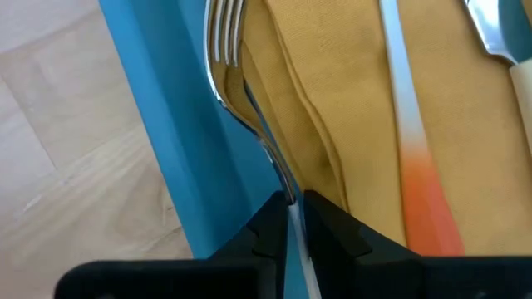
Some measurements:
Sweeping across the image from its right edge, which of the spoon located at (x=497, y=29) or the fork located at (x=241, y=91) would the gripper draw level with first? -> the spoon
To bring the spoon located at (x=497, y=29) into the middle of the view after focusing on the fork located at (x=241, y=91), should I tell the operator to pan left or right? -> right
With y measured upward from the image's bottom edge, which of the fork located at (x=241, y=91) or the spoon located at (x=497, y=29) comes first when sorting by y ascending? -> the fork
